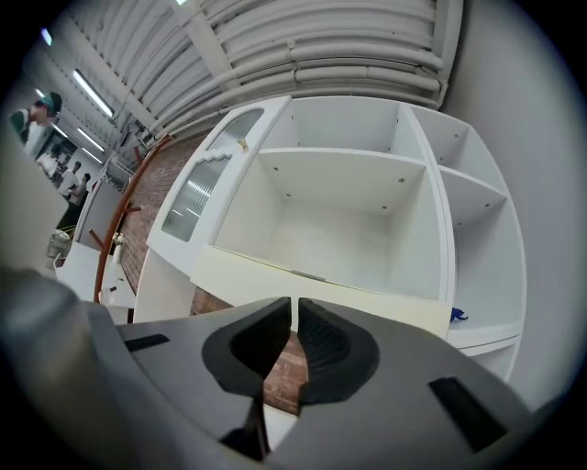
The board at (321, 286) lies at roughly 17.5 cm from the camera.
Looking through the camera, the point at (268, 255) is about 46.2 cm away.
The distance separating the board at (321, 286) and the point at (377, 210) is roughly 34.6 cm.
Of the point at (215, 298) and the point at (193, 146), the one nearer the lens is the point at (215, 298).
The camera is separated from the point at (269, 218) by 43.3 cm.
The segment joining the point at (268, 255) and the point at (269, 218) has a length of 12.8 cm.
The camera's distance to the point at (297, 232) comes out to 47.4 cm.
The distance from the camera to the point at (377, 210) is 39.9 cm.
